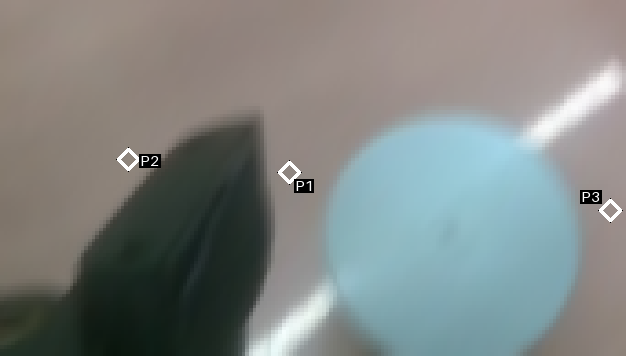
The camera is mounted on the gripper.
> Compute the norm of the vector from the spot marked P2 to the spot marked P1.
It comes to 4.0 centimetres.
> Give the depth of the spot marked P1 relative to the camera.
Its depth is about 18.3 centimetres.
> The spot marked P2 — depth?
It's 18.9 centimetres away.
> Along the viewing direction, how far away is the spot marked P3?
That's 17.0 centimetres.
